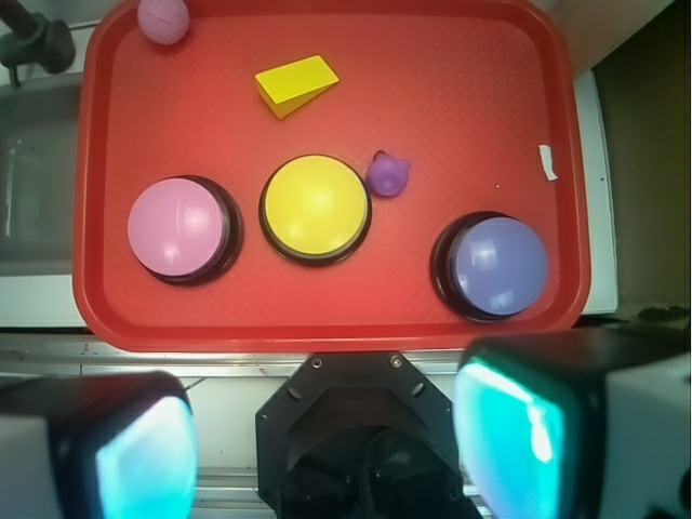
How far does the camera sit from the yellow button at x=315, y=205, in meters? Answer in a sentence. The distance between the lens and the yellow button at x=315, y=205 is 0.249 m.
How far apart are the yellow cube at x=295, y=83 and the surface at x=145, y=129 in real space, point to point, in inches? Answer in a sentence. Taking depth into account, the yellow cube at x=295, y=83 and the surface at x=145, y=129 are 5.1 in apart.
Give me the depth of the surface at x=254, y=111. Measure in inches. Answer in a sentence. Along the camera's viewing axis, the surface at x=254, y=111 is 11.3 in out.
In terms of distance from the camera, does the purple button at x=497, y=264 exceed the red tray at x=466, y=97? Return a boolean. False
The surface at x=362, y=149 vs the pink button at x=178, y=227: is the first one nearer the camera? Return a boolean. False
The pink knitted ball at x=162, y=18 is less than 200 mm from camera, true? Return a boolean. False
